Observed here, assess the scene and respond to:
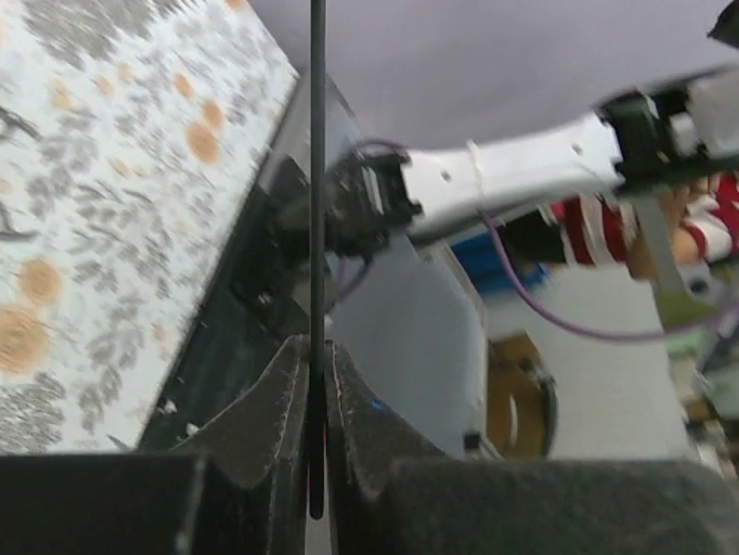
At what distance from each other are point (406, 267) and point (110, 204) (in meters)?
0.50

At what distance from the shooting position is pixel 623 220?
1.52 meters

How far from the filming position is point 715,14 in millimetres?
680

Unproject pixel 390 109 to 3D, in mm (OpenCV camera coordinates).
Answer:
(28, -230, 804)

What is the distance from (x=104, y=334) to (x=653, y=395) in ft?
7.51

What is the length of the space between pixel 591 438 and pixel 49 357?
2239 millimetres

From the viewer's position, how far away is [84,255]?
0.39m

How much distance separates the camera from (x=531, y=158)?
1.675ft

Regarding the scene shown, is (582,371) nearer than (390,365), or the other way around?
(390,365)

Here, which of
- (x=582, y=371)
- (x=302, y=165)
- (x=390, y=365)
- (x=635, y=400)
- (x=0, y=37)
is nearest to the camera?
(x=0, y=37)

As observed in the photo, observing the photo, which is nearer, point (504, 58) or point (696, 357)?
point (504, 58)

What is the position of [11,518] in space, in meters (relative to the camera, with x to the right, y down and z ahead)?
(-0.020, 0.013, 0.030)

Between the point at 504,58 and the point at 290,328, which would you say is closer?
the point at 290,328

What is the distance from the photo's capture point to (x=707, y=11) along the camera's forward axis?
26.67 inches

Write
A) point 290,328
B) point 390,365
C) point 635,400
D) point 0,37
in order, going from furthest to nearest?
point 635,400 → point 390,365 → point 290,328 → point 0,37

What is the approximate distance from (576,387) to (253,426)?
8.203 feet

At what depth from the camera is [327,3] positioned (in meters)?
0.69

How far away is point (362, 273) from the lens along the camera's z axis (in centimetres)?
66.8

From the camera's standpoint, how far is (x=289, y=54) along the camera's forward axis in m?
0.74

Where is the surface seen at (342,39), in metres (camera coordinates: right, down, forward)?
(-0.034, -0.297, 0.728)

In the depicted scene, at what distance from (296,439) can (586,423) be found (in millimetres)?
2427

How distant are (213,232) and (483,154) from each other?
0.24 metres

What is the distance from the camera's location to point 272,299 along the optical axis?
1.808 feet
